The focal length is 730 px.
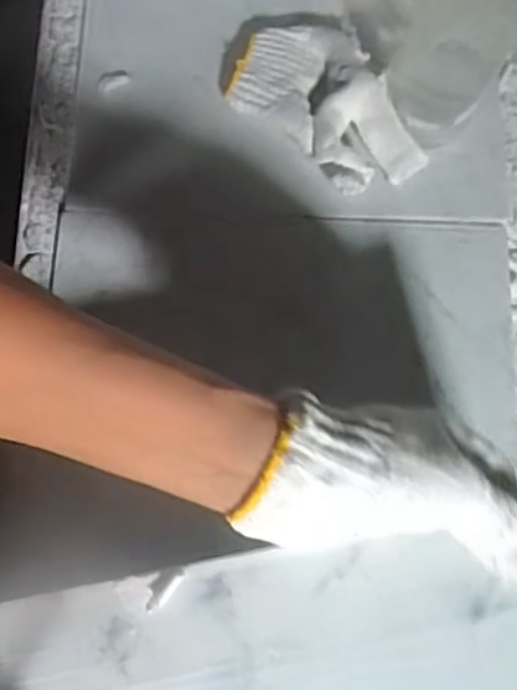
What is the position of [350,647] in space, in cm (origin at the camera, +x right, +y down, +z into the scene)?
(3.7, 12.3, 29.5)

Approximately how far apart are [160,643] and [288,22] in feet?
1.517

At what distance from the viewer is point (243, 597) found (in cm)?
30.0

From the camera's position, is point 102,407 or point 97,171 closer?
point 102,407

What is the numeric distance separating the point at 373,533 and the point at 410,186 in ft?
1.012

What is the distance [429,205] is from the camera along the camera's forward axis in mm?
532

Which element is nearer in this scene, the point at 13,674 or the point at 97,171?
the point at 13,674

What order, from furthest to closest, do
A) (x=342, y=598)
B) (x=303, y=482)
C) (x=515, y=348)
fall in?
(x=515, y=348) → (x=342, y=598) → (x=303, y=482)

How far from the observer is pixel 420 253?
51.9 centimetres

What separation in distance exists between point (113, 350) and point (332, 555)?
125 mm

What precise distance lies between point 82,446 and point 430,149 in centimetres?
35.9

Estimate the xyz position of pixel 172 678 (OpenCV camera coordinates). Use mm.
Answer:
(-35, 136, 288)

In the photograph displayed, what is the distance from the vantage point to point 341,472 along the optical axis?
0.274 meters

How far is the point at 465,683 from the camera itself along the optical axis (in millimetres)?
296

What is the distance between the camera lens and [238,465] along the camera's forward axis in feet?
0.927

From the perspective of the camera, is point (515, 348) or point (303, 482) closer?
point (303, 482)

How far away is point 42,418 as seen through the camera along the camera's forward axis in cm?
28.4

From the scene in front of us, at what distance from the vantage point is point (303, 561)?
306 millimetres

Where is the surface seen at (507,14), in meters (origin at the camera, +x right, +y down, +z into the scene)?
(0.133, -0.179, 0.430)

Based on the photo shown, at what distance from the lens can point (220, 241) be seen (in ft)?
1.654

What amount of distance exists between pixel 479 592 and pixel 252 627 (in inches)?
3.72

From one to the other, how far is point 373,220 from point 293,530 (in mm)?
287

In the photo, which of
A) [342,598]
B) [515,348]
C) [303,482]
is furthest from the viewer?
[515,348]
